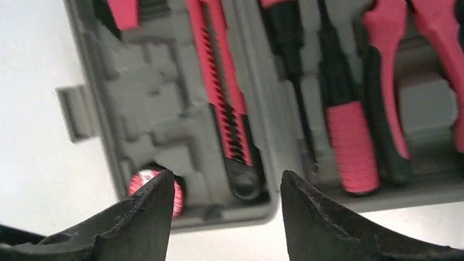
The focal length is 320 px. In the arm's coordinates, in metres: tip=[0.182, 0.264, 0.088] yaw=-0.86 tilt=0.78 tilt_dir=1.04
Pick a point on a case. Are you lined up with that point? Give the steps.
Case: pixel (155, 100)
Spot straight below the gripper: (256, 150)
Gap right in the image: about -0.073 m
Gap up in the image: about 0.031 m
Image right, in the arm's axes = (cos(yaw), sin(yaw)) = (cos(-0.86), sin(-0.86)) = (0.652, -0.758)
Image up, in the arm's axes = (-sin(yaw), cos(yaw)) = (0.758, 0.652)
Move = gap right * image right + gap up * image up = -0.073 * (0.652, -0.758) + 0.031 * (0.758, 0.652) = (-0.024, 0.076) m
New position = tip + move = (0.182, 0.264) + (-0.024, 0.076) = (0.158, 0.340) m
Distance to move = sqrt((-0.024)^2 + 0.076^2) = 0.080 m
Lined up (within 0.02 m)? 0.080 >= 0.02, so no
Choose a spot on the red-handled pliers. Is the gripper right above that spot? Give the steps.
Red-handled pliers: pixel (451, 51)
Spot straight below the gripper: (256, 150)
Gap right in the image: about 0.105 m
Gap up in the image: about 0.059 m
Image right, in the arm's axes = (cos(yaw), sin(yaw)) = (cos(-0.86), sin(-0.86)) = (0.652, -0.758)
Image up, in the arm's axes = (-sin(yaw), cos(yaw)) = (0.758, 0.652)
Move = gap right * image right + gap up * image up = 0.105 * (0.652, -0.758) + 0.059 * (0.758, 0.652) = (0.113, -0.041) m
New position = tip + move = (0.182, 0.264) + (0.113, -0.041) = (0.295, 0.223) m
Distance to move = sqrt(0.113^2 + (-0.041)^2) = 0.120 m
Lined up (within 0.02 m)? 0.120 >= 0.02, so no
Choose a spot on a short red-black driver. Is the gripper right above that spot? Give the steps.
Short red-black driver: pixel (347, 132)
Spot straight below the gripper: (256, 150)
Gap right in the image: about 0.056 m
Gap up in the image: about 0.014 m
Image right, in the arm's axes = (cos(yaw), sin(yaw)) = (cos(-0.86), sin(-0.86)) = (0.652, -0.758)
Image up, in the arm's axes = (-sin(yaw), cos(yaw)) = (0.758, 0.652)
Move = gap right * image right + gap up * image up = 0.056 * (0.652, -0.758) + 0.014 * (0.758, 0.652) = (0.047, -0.033) m
New position = tip + move = (0.182, 0.264) + (0.047, -0.033) = (0.229, 0.231) m
Distance to move = sqrt(0.047^2 + (-0.033)^2) = 0.057 m
Lined up (within 0.02 m)? 0.057 >= 0.02, so no
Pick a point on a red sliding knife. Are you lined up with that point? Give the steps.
Red sliding knife: pixel (216, 83)
Spot straight below the gripper: (256, 150)
Gap right in the image: about -0.028 m
Gap up in the image: about 0.043 m
Image right, in the arm's axes = (cos(yaw), sin(yaw)) = (cos(-0.86), sin(-0.86)) = (0.652, -0.758)
Image up, in the arm's axes = (-sin(yaw), cos(yaw)) = (0.758, 0.652)
Move = gap right * image right + gap up * image up = -0.028 * (0.652, -0.758) + 0.043 * (0.758, 0.652) = (0.014, 0.049) m
New position = tip + move = (0.182, 0.264) + (0.014, 0.049) = (0.196, 0.313) m
Distance to move = sqrt(0.014^2 + 0.049^2) = 0.051 m
Lined up (within 0.02 m)? 0.051 >= 0.02, so no
